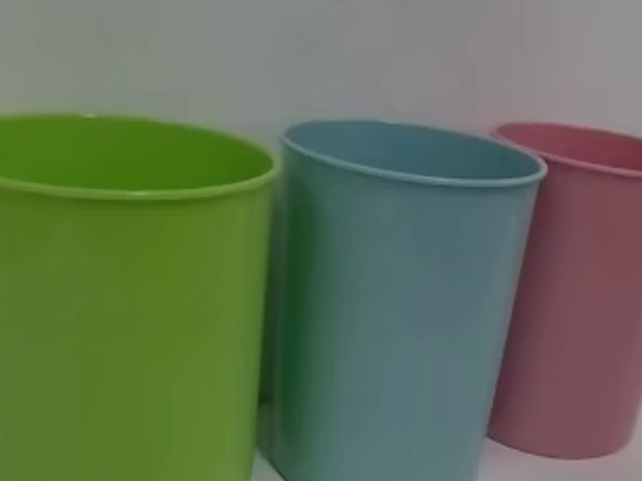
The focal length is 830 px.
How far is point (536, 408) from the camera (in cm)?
61.7
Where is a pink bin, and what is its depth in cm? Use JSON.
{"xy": [592, 286], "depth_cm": 57.0}
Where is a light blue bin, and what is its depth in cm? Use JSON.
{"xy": [391, 316], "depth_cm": 47.4}
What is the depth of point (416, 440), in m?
0.519
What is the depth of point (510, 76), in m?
0.664
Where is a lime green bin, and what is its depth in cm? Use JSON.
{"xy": [99, 337], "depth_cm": 37.6}
